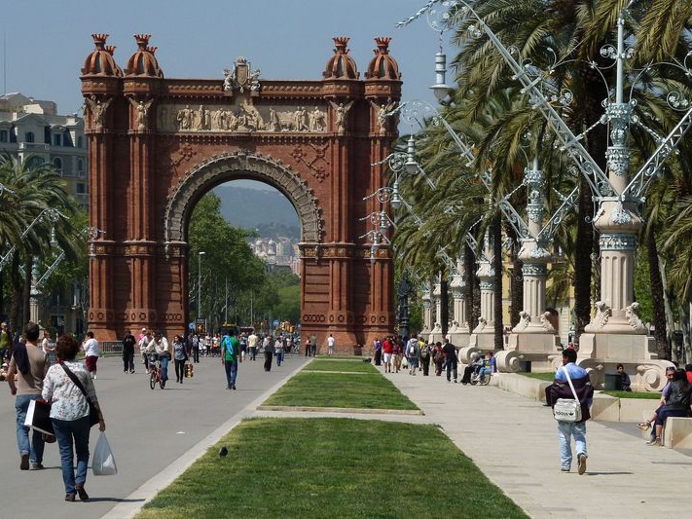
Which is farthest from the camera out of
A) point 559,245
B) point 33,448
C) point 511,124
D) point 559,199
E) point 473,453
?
point 559,245

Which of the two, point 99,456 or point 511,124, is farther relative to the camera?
point 511,124

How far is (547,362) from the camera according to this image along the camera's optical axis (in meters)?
47.3

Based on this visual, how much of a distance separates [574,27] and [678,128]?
6358mm

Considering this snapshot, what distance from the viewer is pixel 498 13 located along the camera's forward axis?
4020 centimetres

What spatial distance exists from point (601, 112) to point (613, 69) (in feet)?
3.62

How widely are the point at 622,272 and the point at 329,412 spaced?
705 cm

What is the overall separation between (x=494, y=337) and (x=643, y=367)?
23.2 metres

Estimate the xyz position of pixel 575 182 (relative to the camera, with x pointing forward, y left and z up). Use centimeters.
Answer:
(5377, -752, 252)

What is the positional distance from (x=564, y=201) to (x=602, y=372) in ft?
50.8

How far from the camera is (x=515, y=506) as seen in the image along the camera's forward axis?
1590cm

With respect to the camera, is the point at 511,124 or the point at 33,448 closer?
the point at 33,448

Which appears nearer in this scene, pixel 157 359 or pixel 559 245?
pixel 157 359

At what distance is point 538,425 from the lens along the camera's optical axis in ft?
98.3

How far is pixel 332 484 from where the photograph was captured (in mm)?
17376

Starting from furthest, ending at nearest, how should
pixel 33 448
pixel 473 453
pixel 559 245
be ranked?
pixel 559 245 → pixel 473 453 → pixel 33 448

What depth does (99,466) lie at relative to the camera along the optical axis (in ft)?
52.3

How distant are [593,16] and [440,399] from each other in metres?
10.6

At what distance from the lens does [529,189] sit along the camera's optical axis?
46128 millimetres

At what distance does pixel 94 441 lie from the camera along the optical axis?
75.0 ft

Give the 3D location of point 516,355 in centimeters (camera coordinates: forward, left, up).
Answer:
(4679, -485, -275)

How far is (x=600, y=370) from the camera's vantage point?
33440 mm

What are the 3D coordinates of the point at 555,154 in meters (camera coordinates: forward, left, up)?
(48.97, -6.24, 3.14)
